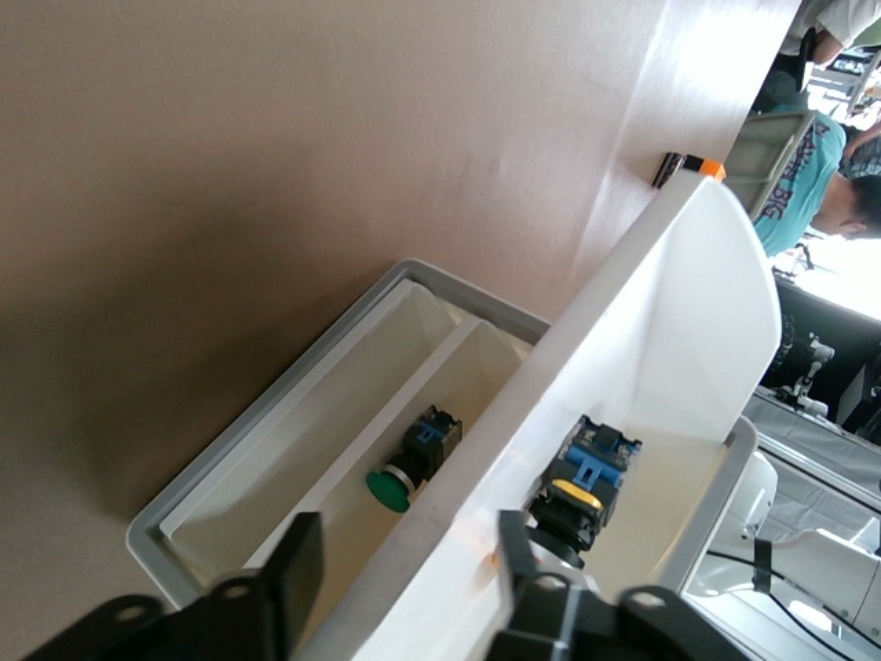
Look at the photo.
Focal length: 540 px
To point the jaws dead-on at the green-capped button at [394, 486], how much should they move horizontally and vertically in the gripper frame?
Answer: Left: 0.025 m / down: 0.061 m.
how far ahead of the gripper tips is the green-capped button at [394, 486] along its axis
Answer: 0.204 m.
